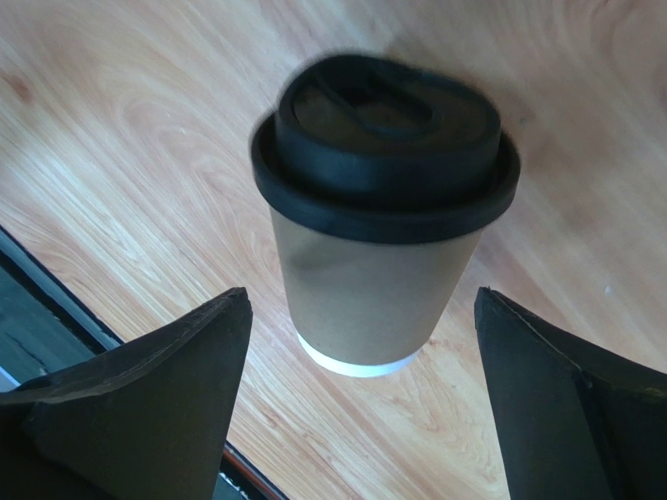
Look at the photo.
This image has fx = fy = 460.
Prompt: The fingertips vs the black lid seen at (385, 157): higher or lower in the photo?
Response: lower

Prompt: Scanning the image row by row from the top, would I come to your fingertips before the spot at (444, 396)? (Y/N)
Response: Y

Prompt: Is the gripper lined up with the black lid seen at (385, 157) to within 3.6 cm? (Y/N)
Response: N

